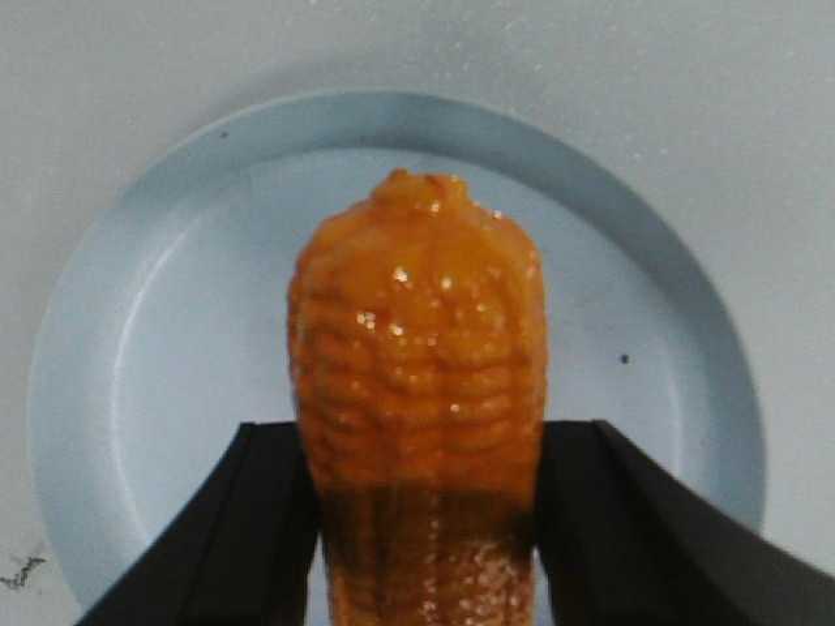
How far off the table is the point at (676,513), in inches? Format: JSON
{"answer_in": 3.6}

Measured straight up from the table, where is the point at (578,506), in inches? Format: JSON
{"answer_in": 3.4}

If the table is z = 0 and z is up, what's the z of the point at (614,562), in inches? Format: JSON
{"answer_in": 3.7}

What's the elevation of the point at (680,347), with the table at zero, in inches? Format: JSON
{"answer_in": 0.0}

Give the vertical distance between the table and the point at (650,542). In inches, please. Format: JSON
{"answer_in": 3.6}

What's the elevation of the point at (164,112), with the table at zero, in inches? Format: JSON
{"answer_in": 0.0}

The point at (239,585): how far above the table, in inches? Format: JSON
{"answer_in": 4.2}

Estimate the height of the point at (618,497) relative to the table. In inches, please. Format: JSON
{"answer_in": 3.3}

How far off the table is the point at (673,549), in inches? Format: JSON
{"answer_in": 3.8}

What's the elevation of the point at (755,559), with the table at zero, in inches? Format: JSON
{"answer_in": 3.9}

